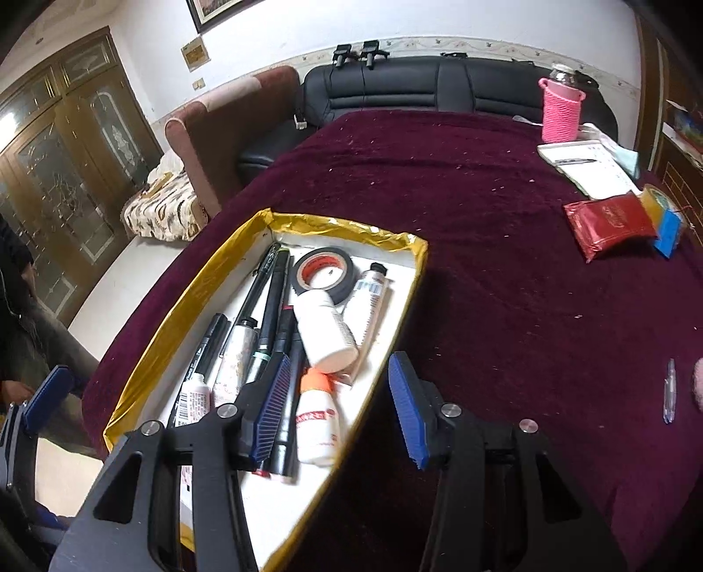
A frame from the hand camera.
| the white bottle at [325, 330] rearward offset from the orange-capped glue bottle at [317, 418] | 3 cm |
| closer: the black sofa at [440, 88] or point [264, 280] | Point [264, 280] |
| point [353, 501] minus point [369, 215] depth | -18 cm |
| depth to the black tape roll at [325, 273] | 26 cm |
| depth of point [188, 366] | 23 cm |
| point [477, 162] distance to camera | 35 cm |
